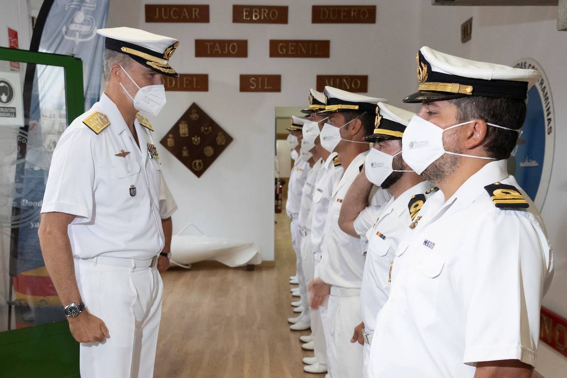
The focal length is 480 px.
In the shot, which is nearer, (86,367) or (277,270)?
(86,367)

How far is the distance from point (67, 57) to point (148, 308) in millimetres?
1815

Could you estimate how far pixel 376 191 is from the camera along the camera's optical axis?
2.45 m

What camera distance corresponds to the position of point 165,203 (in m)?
2.39

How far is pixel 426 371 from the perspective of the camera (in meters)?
1.10

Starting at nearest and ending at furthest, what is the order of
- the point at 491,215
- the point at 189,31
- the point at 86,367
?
the point at 491,215, the point at 86,367, the point at 189,31

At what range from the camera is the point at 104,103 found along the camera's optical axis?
1.91m

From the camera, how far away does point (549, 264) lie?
1.06 m

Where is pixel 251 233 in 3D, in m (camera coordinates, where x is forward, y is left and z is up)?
(6.41, 0.43, -0.59)

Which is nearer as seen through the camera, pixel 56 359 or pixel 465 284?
pixel 465 284

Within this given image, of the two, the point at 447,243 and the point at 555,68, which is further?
the point at 555,68

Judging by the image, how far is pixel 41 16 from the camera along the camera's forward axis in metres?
3.95

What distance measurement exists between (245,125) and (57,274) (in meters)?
4.74

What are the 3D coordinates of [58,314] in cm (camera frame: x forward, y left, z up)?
(301, 140, -78)

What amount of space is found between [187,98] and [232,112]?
59cm

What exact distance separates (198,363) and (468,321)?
284 cm

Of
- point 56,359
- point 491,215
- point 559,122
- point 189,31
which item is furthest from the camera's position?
point 189,31

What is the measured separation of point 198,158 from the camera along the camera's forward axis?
627 cm

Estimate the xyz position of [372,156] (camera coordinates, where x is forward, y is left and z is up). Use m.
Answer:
(2.06, -0.38, 0.14)

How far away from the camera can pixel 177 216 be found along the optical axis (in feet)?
20.7

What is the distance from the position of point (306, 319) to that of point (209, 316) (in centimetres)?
93

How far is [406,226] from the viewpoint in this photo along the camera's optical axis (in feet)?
5.89

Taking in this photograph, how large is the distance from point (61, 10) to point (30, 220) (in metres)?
2.00
